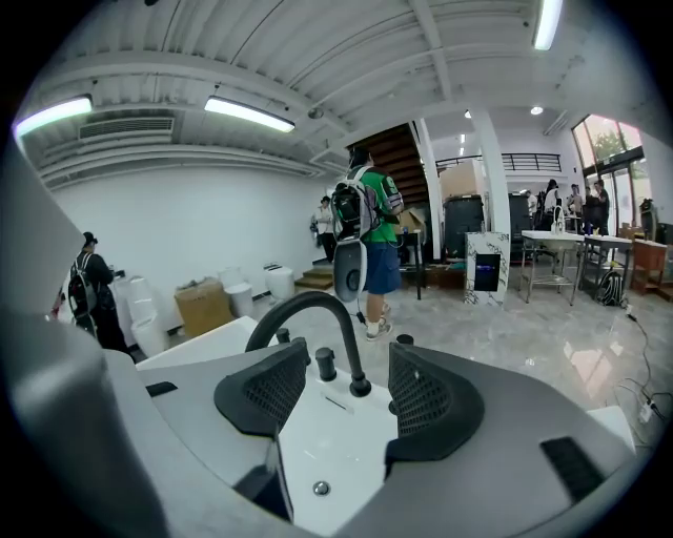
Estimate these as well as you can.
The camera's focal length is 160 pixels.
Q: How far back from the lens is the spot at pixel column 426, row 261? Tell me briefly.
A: Depth: 2.43 m.
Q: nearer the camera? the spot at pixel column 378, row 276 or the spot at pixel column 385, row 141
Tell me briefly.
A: the spot at pixel column 378, row 276
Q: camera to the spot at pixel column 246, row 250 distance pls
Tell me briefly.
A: The spot at pixel column 246, row 250 sits about 2.61 m away.
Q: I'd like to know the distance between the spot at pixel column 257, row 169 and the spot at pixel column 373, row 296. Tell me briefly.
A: Roughly 3.26 m.
